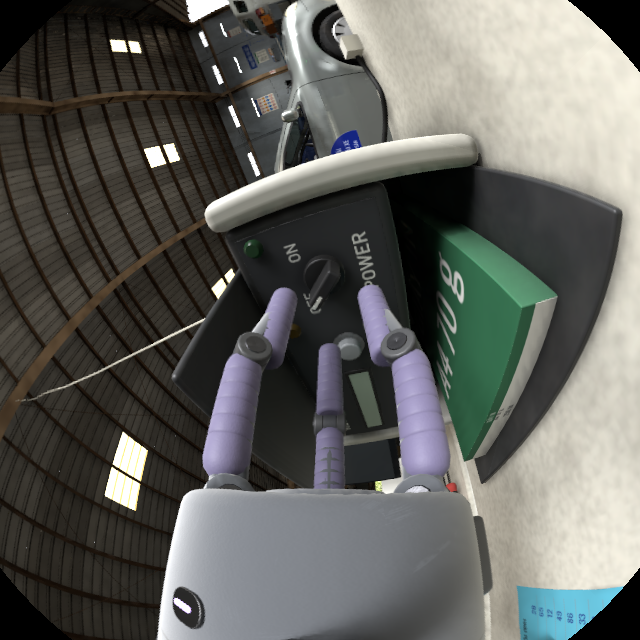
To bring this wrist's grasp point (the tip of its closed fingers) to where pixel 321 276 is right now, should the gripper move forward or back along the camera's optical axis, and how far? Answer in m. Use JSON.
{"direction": "forward", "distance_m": 0.031}

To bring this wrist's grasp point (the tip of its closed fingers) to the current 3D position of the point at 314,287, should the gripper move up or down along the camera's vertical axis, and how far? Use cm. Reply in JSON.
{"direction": "up", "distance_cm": 2.8}

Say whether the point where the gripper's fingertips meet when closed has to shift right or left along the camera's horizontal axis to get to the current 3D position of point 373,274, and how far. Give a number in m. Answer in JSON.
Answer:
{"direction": "right", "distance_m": 0.036}

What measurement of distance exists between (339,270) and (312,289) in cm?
2.6

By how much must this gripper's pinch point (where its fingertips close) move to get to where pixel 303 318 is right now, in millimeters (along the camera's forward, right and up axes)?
(76, -18, 6)

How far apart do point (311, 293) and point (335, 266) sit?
1.03 inches

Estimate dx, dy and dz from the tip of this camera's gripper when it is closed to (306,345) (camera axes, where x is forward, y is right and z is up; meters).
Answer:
(0.095, -0.017, -0.019)

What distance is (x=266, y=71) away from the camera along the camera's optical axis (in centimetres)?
730.3

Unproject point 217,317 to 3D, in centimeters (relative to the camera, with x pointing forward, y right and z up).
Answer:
(14.5, -6.5, 0.2)

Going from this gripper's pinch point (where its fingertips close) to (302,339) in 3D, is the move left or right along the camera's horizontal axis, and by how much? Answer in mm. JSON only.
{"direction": "left", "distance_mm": 20}

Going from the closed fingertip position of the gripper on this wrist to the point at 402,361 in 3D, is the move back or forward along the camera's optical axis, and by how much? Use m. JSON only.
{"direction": "back", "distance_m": 0.052}

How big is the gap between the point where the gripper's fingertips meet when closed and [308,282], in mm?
57

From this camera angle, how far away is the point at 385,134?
269 mm

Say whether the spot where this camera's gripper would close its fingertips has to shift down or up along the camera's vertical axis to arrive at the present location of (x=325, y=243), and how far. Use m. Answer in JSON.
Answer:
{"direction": "up", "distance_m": 0.059}

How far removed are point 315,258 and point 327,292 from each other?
29mm

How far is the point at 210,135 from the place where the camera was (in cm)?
837.4

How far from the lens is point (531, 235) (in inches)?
3.60

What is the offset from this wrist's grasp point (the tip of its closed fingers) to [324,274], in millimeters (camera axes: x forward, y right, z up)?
(25, -2, 34)

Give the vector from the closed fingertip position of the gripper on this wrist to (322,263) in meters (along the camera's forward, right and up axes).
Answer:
(0.036, -0.003, 0.044)

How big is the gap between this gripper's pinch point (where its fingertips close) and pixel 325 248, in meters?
0.068
